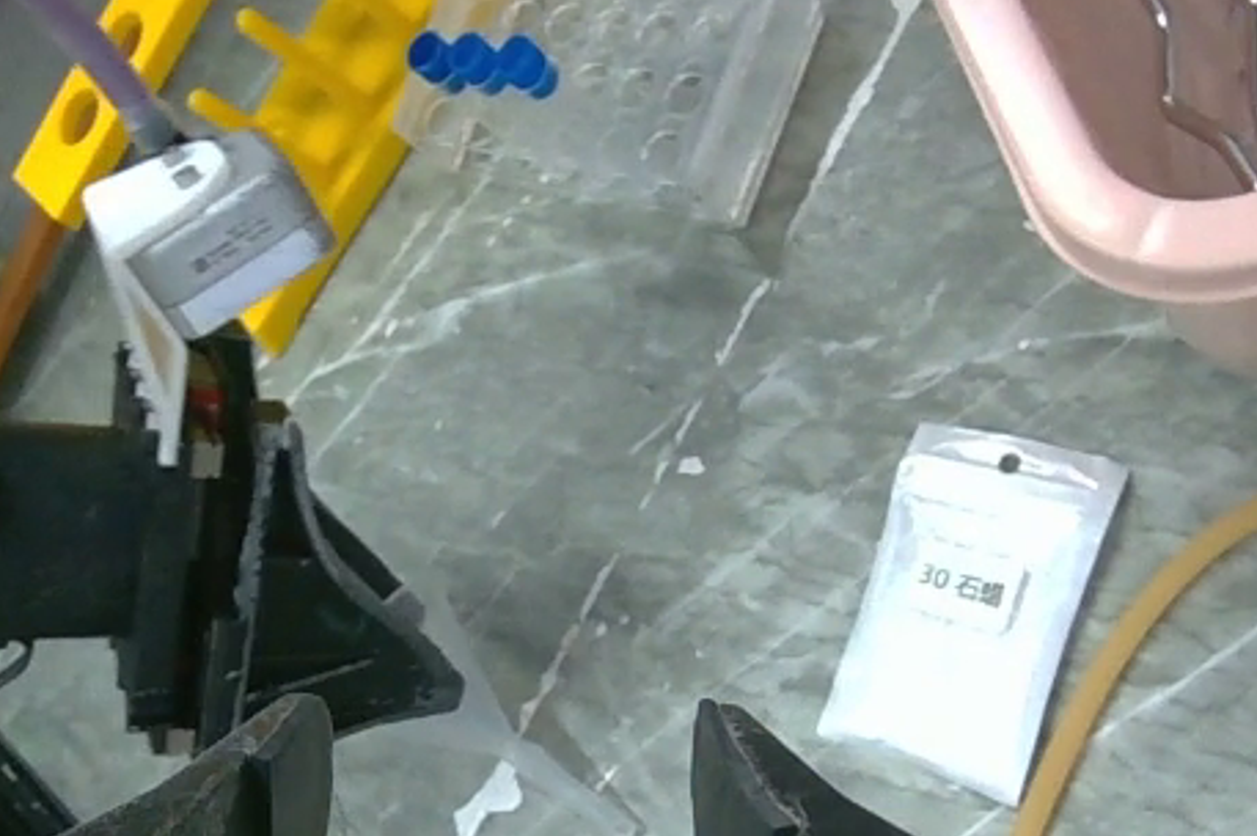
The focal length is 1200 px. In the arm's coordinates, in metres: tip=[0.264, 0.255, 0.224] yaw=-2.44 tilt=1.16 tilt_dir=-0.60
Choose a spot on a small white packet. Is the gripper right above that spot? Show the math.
Small white packet: at (1002, 512)
Spot straight below the gripper: (937, 792)
Offset right in the picture ≈ 0.024 m
Offset up in the picture ≈ 0.075 m
Picture right, in the arm's axes = (cos(yaw), sin(yaw)) = (cos(-2.44), sin(-2.44)) = (-0.764, -0.645)
Picture up, in the arm's axes = (-sin(yaw), cos(yaw)) = (0.645, -0.764)
Move = offset right × picture right + offset up × picture up = 0.024 × (-0.764, -0.645) + 0.075 × (0.645, -0.764) = (0.030, -0.073) m
New position = tip + move = (0.264, 0.255) + (0.030, -0.073) = (0.294, 0.182) m
Length of the move = √(0.030² + (-0.073)²) = 0.079 m
Lined up (within 0.02 m)? 0.079 ≥ 0.02, so no
